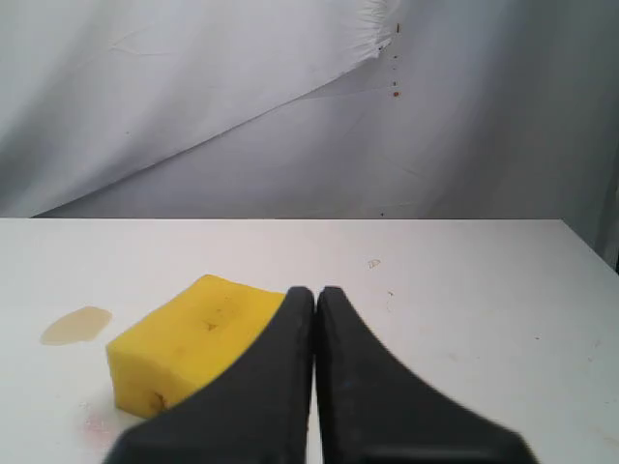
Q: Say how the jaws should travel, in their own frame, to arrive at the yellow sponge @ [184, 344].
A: Shift 9.2 cm to the left, 14.3 cm down and 20.0 cm forward.
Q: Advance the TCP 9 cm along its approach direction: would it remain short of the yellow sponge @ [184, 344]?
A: yes
